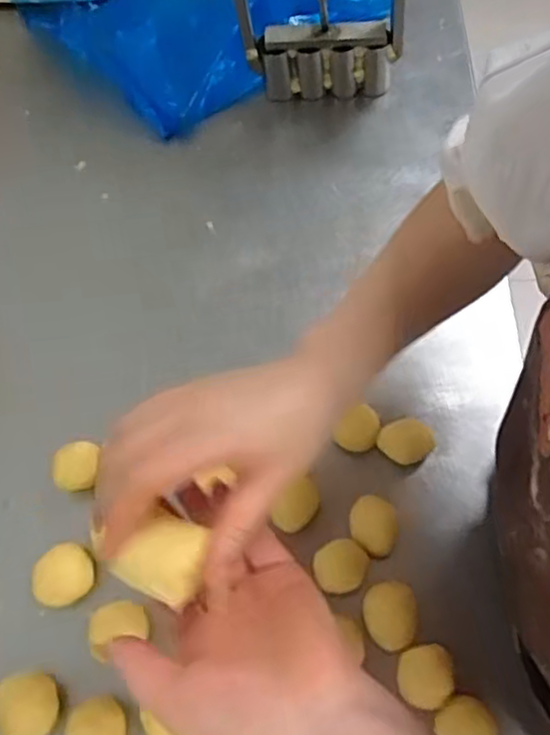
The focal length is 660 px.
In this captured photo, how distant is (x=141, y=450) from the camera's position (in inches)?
14.21

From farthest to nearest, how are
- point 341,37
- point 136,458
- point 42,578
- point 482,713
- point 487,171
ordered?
point 341,37
point 42,578
point 482,713
point 136,458
point 487,171

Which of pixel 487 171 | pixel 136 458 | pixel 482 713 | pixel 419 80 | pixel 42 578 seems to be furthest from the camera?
pixel 419 80

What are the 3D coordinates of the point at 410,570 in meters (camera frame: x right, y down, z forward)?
(0.115, 0.166, 0.572)

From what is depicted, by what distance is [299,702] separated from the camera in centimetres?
32.5

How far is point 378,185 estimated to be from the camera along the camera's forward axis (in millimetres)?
713

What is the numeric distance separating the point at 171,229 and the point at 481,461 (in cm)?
39.4

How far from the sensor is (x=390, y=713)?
32.5cm

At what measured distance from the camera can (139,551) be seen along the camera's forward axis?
365 millimetres

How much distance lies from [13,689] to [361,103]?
26.38 inches

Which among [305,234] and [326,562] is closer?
[326,562]

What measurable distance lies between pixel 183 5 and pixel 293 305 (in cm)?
50.0

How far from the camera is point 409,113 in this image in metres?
0.75

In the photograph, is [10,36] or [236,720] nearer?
[236,720]

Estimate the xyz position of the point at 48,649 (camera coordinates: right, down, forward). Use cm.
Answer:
(-17.2, 21.5, 58.8)

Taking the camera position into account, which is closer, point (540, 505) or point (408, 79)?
point (540, 505)

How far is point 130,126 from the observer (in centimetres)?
76.0

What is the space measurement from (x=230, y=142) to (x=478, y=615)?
1.837 ft

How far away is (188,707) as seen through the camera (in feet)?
1.10

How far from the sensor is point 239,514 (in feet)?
1.20

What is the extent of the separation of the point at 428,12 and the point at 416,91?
15.6cm

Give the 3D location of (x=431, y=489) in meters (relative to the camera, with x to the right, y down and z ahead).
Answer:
(0.138, 0.104, 0.585)

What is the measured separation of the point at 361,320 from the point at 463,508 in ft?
0.82
